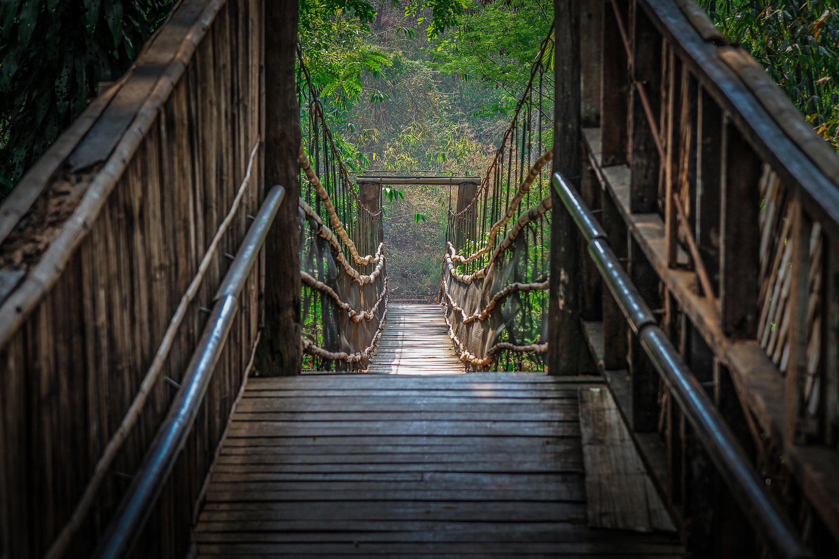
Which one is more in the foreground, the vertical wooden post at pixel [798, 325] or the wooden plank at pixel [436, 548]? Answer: the vertical wooden post
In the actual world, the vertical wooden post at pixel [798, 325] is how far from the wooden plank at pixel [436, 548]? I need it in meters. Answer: 1.422 m
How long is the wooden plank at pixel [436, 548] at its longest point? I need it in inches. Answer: 63.9 in
